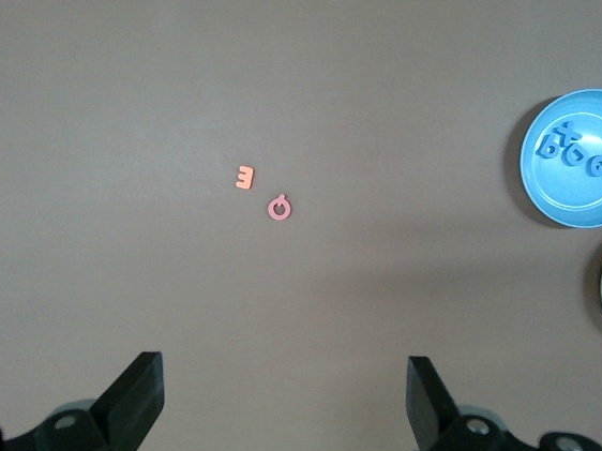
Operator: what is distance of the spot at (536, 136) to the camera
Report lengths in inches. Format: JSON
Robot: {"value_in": 23.3}
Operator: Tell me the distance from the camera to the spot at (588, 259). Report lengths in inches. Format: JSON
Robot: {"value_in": 24.4}
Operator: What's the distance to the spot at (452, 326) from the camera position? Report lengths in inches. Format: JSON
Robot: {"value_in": 25.1}
